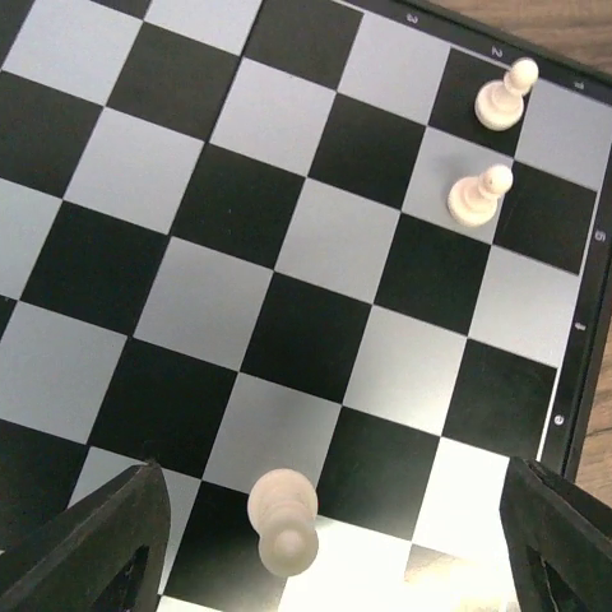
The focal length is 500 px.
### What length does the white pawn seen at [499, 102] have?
0.9 in

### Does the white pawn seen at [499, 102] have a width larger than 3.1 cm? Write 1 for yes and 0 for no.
0

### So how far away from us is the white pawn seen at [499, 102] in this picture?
6.3 in

